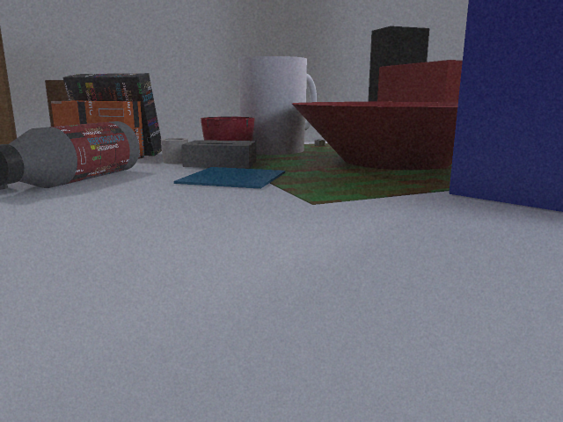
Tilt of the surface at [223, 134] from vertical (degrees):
7°
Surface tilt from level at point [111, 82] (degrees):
79°
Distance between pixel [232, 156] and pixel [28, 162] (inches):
7.5in
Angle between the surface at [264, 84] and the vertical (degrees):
0°
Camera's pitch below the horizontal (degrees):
15°
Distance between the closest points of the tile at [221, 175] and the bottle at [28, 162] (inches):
2.6in
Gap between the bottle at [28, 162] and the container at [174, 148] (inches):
2.1in
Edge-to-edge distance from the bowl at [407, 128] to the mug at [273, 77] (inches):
0.4in
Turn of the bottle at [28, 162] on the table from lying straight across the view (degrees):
70°
